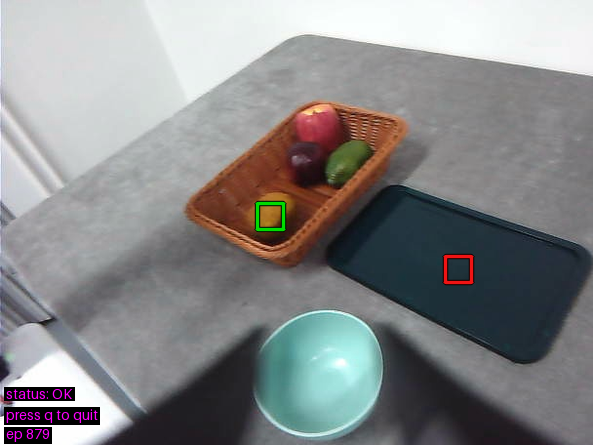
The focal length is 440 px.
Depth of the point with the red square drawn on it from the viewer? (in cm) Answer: 49.9
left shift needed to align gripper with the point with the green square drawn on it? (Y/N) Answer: Y
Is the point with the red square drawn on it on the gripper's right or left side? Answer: right
